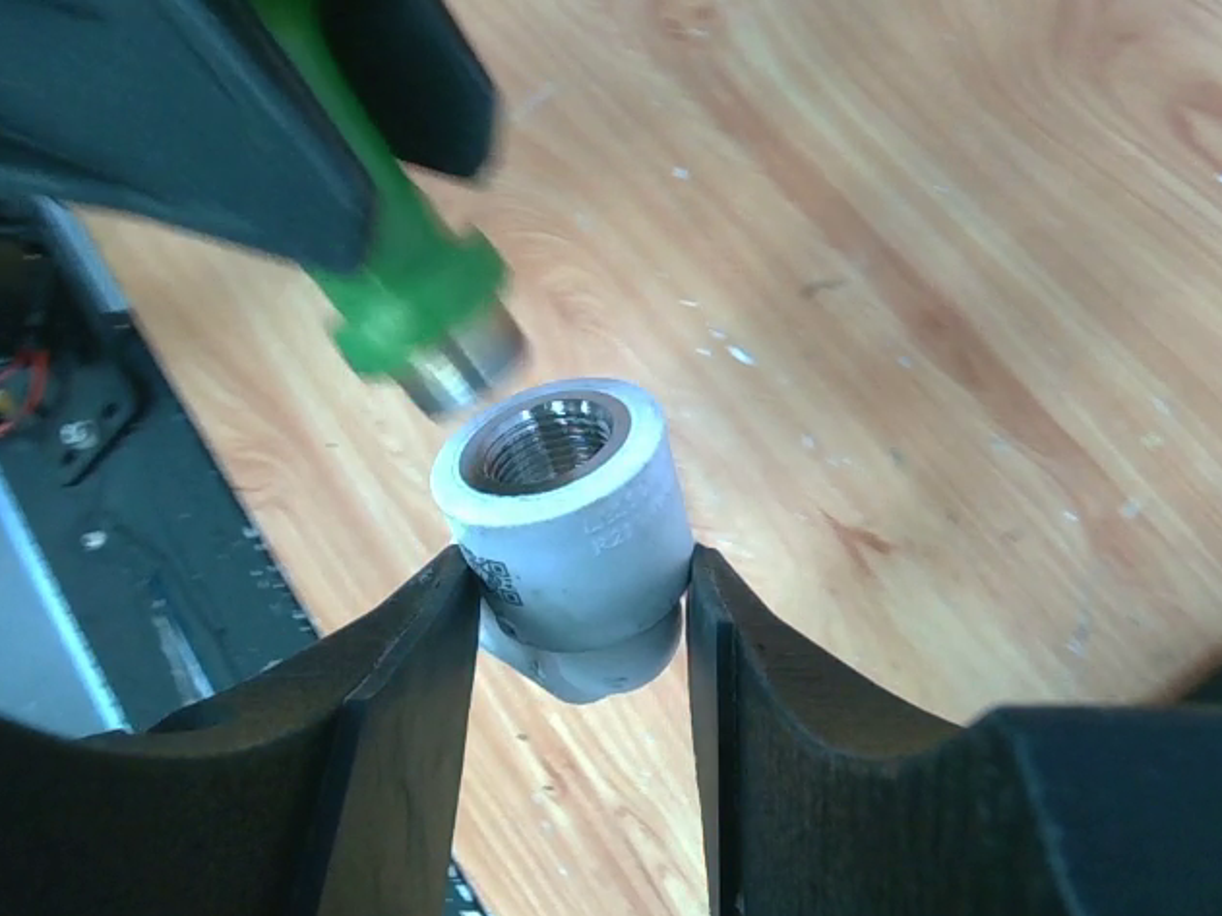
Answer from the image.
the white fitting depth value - 118 mm
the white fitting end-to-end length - 50 mm
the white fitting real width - 33 mm
